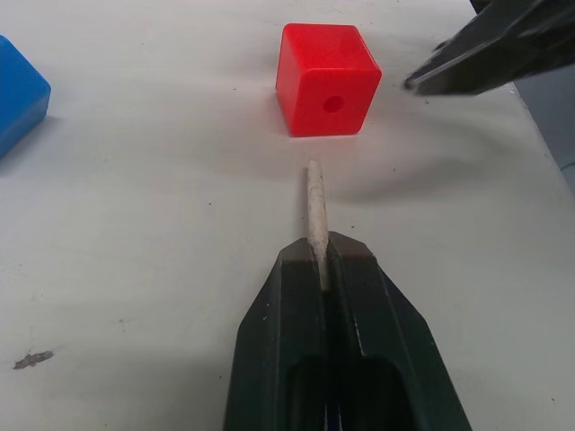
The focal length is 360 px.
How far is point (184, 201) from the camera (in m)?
0.115
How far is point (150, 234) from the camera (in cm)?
10.7
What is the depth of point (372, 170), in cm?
13.5
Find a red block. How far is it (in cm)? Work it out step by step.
Position in the image: (325, 80)
Opposite edges: (328, 24), (328, 136)
Size in pixels = 136 - 24 = 112 px
True size: about 4.1 cm
Depth = focal length * true size / size in pixels = 360 * 4.1 / 112 = 13.2 cm
